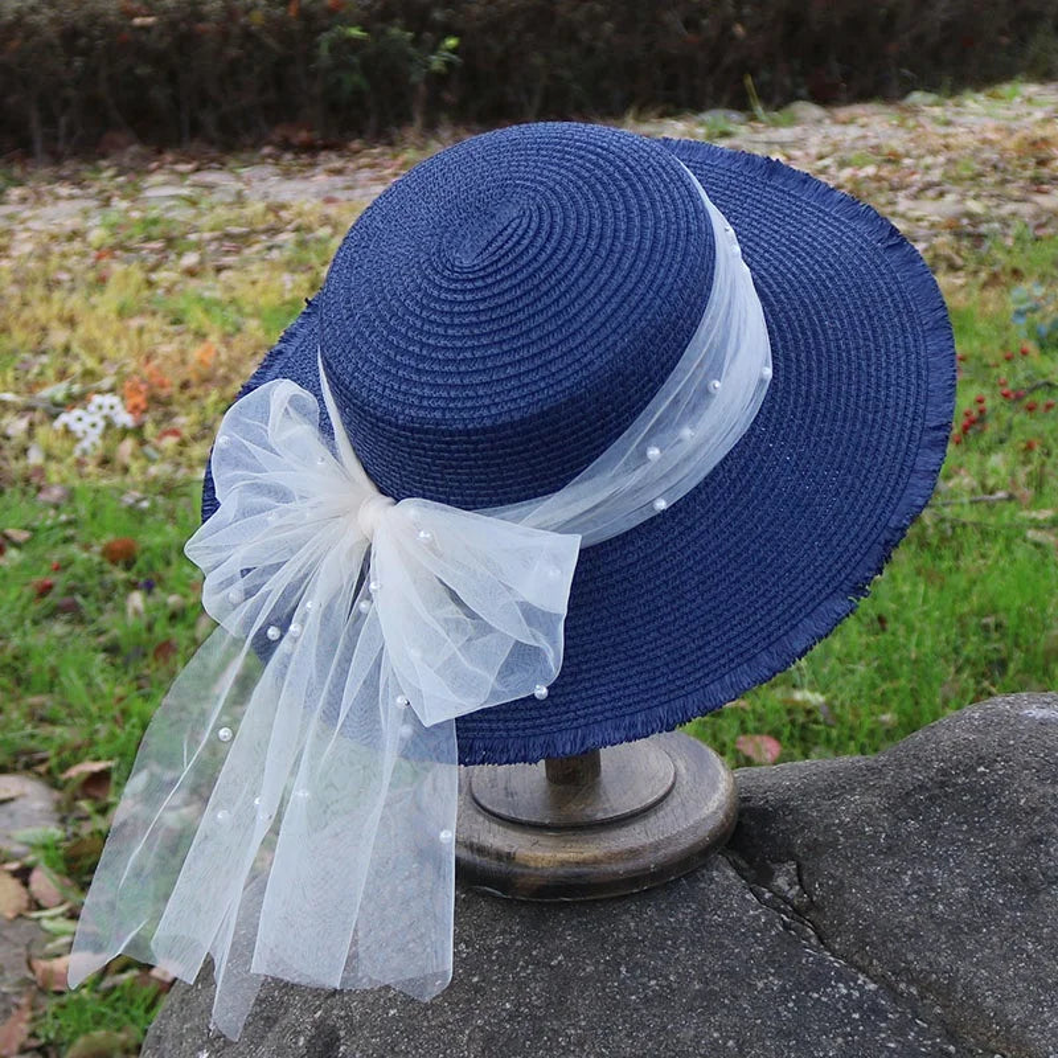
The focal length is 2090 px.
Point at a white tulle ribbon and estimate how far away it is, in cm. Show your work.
Position in the image: (368, 679)
Opposite edges: (77, 983), (725, 222)
Size in pixels = √((725 − 77)² + (983 − 222)²) = 1000 px
Physical size ≈ 44.8 cm
Depth = focal length × physical size / size in pixels = 2090 × 44.8 / 1000 = 93.6 cm
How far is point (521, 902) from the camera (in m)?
1.028
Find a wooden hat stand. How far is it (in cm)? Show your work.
Position in the image: (594, 820)
Opposite edges: (456, 844), (734, 794)
Size in pixels = √((734 − 456)² + (844 − 794)²) = 282 px
Physical size ≈ 14.1 cm
Depth = focal length × physical size / size in pixels = 2090 × 14.1 / 282 = 104.5 cm
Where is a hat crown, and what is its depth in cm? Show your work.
Position in the image: (513, 310)
Opposite edges: (360, 455), (675, 159)
Size in pixels = √((675 − 360)² + (455 − 159)²) = 432 px
Physical size ≈ 19.2 cm
Depth = focal length × physical size / size in pixels = 2090 × 19.2 / 432 = 92.9 cm
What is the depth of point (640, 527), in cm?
94.0
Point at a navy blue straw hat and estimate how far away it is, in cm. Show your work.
Position in the image: (574, 357)
Opposite edges: (373, 204), (876, 569)
Size in pixels = √((876 − 373)² + (569 − 204)²) = 621 px
Physical size ≈ 27.9 cm
Depth = focal length × physical size / size in pixels = 2090 × 27.9 / 621 = 93.9 cm
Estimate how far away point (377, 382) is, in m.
0.929
